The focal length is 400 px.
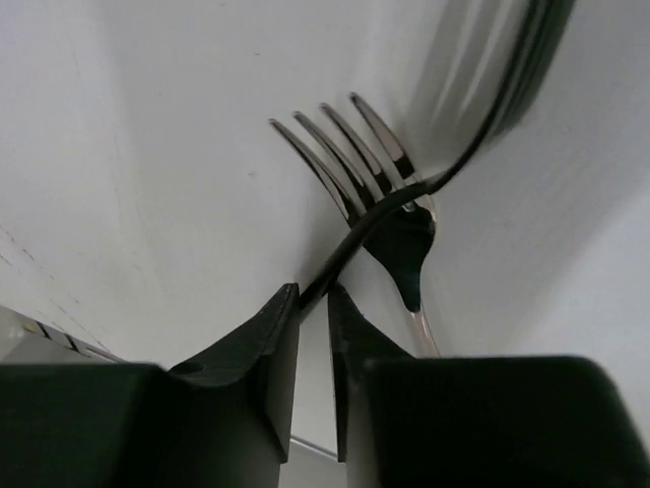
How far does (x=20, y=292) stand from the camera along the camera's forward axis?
0.261m

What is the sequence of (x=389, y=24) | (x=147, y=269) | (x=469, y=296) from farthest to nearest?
(x=147, y=269) > (x=469, y=296) > (x=389, y=24)

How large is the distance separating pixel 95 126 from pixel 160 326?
0.408 feet

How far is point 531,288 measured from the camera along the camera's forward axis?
0.118 metres

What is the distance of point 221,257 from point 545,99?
122 mm

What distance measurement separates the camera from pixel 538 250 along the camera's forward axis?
0.357 feet

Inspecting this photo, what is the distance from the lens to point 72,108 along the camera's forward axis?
5.20 inches

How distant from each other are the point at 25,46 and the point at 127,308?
0.140 metres

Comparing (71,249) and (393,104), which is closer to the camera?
(393,104)

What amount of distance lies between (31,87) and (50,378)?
0.140 metres

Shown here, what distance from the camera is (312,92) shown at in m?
0.100

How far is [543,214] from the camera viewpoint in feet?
0.332

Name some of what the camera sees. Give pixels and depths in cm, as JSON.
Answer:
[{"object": "dark fork", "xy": [387, 222], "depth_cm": 11.7}]

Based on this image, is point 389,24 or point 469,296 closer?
point 389,24

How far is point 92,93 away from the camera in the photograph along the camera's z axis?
4.91 inches

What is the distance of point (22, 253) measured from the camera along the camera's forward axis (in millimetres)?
220

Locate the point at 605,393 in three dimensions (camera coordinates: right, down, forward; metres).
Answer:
(0.023, 0.012, 0.033)

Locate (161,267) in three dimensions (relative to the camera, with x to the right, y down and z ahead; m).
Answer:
(-0.076, 0.008, 0.181)
